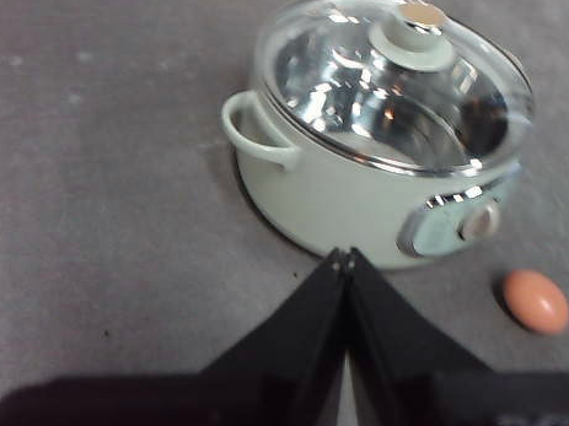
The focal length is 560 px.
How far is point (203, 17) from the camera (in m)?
0.707
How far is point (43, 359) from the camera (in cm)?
37.5
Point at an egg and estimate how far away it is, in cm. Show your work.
Location: (538, 301)
Edges: (518, 320), (554, 283)
Span in the image = sqrt((554 - 518)**2 + (320 - 283)**2) = 52 px
True span ~ 4.5 cm
Distance = focal length * true span / span in the image = 560 * 4.5 / 52 = 48.5 cm
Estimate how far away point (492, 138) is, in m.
0.499
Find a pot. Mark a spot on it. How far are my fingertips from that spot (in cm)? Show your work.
Where the fingertips would meet: at (344, 266), depth ~ 13.3 cm
Pot: at (359, 166), depth ~ 38.0 cm
Ahead = object depth - fingertip depth = 38.0 - 13.3 = 24.7 cm
Right of the fingertips ~ 1.0 cm
Down from the fingertips ~ -1.9 cm
Total distance = sqrt(ahead**2 + right**2 + down**2) = sqrt(24.7**2 + 1.0**2 + (-1.9)**2) = 24.8 cm
